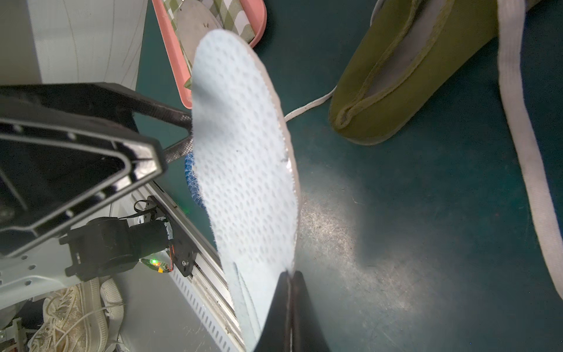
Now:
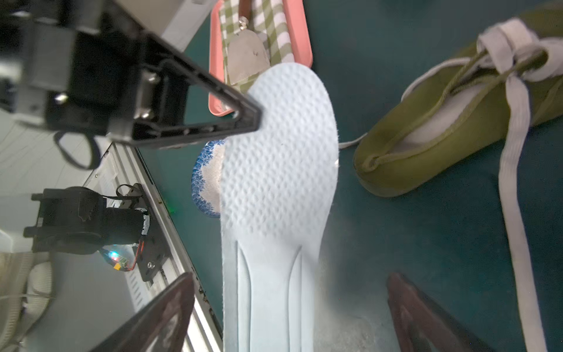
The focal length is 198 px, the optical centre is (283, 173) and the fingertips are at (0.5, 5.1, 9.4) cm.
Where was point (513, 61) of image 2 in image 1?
out of view
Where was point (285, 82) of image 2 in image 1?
[211, 67]
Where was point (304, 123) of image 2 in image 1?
[245, 115]
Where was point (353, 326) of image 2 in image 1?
[369, 274]
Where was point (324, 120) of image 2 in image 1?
[260, 103]
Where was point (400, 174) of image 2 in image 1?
[380, 119]
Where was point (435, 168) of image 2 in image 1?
[420, 98]
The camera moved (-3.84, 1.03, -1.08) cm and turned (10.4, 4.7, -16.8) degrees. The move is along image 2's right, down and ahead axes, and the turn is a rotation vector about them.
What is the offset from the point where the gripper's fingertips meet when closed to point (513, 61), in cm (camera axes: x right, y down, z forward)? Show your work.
Same point in image 1: out of view, so can't triangulate
Depth by eye: about 16.0 cm
Right of the camera: about 18.7 cm
Down from the camera: about -8.5 cm
From the fingertips = (right, down, depth) - fingertips = (18.7, -8.5, 16.0) - (0.5, 5.1, 9.4) = (18.2, -13.6, 6.6) cm
Between the fingers? no
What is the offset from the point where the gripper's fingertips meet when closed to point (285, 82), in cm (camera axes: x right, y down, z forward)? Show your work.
Same point in image 1: (211, 67)
Lens distortion: small
Without the rotation = (211, 67) rotated by (-10.4, -4.7, 16.8) degrees = (226, 90)
Shift in x = 226 - 285 = -59 px
Pixels from centre = 226 - 283 = -57 px
Depth = (focal length * move right - pixels from centre * move ahead) / shift = (198 * (-3.84) - (-57) * (-1.08)) / (-59) = (-760.32 - 61.56) / (-59) = -821.88 / (-59) = 13.9 cm
Right of the camera: about 0.1 cm
Down from the camera: about -6.0 cm
From the fingertips = (right, down, depth) - fingertips = (0.1, -6.0, 13.9) - (0.5, 5.1, 9.4) = (-0.4, -11.1, 4.5) cm
Between the fingers? no
